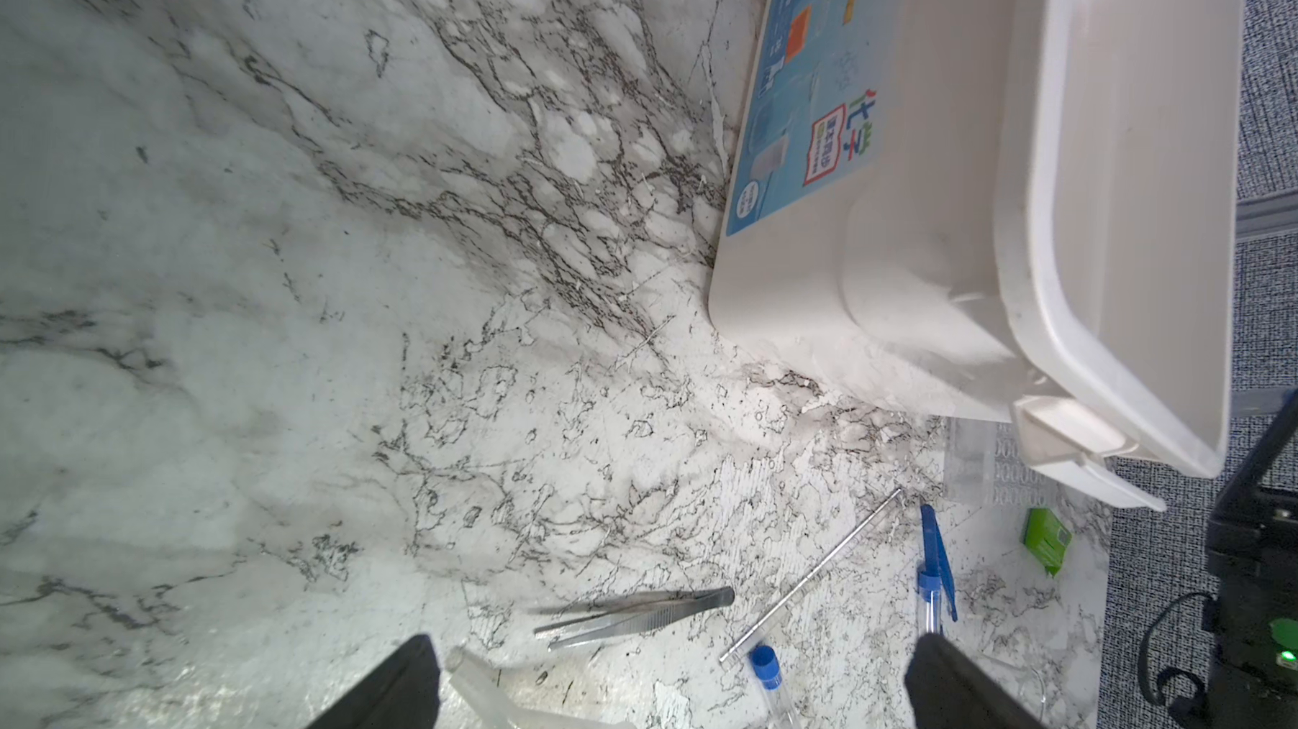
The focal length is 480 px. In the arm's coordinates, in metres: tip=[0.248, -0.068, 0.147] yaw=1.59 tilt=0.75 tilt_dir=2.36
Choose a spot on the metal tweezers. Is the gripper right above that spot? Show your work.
Metal tweezers: pixel (639, 617)
Going straight down, the gripper lands at: (487, 521)
Error right in the picture ≈ 0.074 m
Error up in the picture ≈ -0.053 m
Picture right, in the arm's axes = (cos(yaw), sin(yaw)) = (cos(1.59), sin(1.59)) = (-0.019, 1.000)
Picture up, in the arm's axes = (-sin(yaw), cos(yaw)) = (-1.000, -0.019)
Move = error right * picture right + error up * picture up = 0.074 * (-0.019, 1.000) + (-0.053) * (-1.000, -0.019) = (0.052, 0.075) m
Target = tip + move = (0.248, -0.068) + (0.052, 0.075) = (0.300, 0.007) m
Length of the move = sqrt(0.052^2 + 0.075^2) = 0.091 m
Lined up (within 0.02 m)? 0.091 >= 0.02, so no
